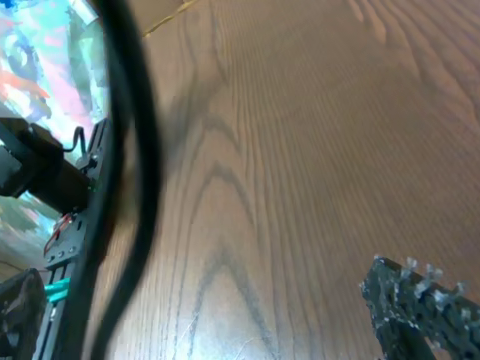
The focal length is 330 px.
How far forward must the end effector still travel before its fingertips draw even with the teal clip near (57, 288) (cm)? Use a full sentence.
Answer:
To be level with the teal clip near (57, 288), the gripper must still advance 20.4 cm.
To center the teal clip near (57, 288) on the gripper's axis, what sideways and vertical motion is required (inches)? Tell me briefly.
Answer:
You'd move 6.1 in to the left and 7.5 in down.
